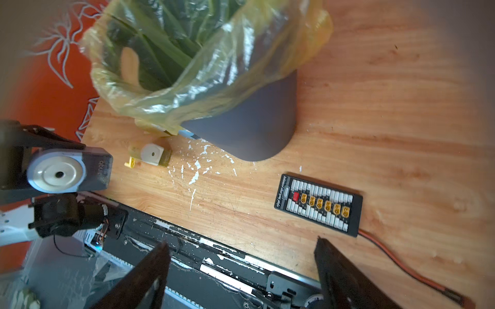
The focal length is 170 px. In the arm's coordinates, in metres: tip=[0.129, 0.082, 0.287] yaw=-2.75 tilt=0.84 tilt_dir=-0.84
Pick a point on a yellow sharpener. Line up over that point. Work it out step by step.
Yellow sharpener: pixel (151, 156)
Where the gripper would land: (291, 222)
Error right in the picture ≈ -0.319 m
Error up in the picture ≈ 0.138 m
Picture right, in the arm's axes = (cos(yaw), sin(yaw)) = (cos(-2.75), sin(-2.75)) = (-0.924, -0.382)
Picture up, in the arm's axes = (-sin(yaw), cos(yaw)) = (0.382, -0.924)
Move = error right * picture right + error up * picture up = -0.319 * (-0.924, -0.382) + 0.138 * (0.382, -0.924) = (0.347, -0.006) m
Goal = tip + move = (0.129, 0.082) + (0.347, -0.006) = (0.476, 0.076) m
Distance to move = sqrt(0.347^2 + (-0.006)^2) = 0.347 m
Lined up before the move (within 0.02 m)? 0.347 >= 0.02, so no
